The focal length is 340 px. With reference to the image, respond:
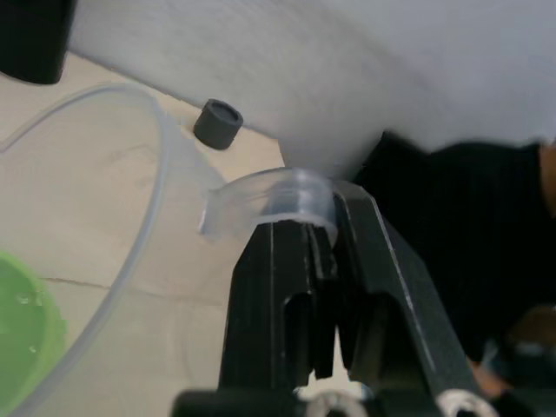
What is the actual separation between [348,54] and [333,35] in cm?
5.1

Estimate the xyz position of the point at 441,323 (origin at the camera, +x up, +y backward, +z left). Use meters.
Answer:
(-0.023, -0.065, -0.032)

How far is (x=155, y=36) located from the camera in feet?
1.726

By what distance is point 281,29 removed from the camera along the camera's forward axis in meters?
0.563

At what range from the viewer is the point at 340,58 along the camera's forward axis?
0.627 meters

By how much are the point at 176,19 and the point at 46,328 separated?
47.9 cm

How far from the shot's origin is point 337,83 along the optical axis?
2.179 feet

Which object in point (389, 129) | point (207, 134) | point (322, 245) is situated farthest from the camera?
point (389, 129)

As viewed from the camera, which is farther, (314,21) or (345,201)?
(314,21)

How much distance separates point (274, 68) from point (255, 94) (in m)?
0.058

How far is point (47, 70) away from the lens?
0.401 metres

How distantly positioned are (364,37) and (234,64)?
0.241 meters

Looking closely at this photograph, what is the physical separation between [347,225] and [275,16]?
57.2 centimetres

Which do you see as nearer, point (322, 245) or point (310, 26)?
point (322, 245)

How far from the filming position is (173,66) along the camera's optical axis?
56.1cm

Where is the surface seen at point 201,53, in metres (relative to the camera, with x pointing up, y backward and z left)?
(0.251, -0.558, 0.127)

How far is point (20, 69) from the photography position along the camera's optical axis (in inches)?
15.15

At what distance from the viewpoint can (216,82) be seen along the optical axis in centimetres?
59.7

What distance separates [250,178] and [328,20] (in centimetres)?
58.3

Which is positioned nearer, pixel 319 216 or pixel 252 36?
pixel 319 216

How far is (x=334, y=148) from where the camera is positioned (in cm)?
77.8

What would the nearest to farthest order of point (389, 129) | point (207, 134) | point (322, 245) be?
point (322, 245) → point (207, 134) → point (389, 129)

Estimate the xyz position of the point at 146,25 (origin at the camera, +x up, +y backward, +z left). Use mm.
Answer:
(275, -513, 201)
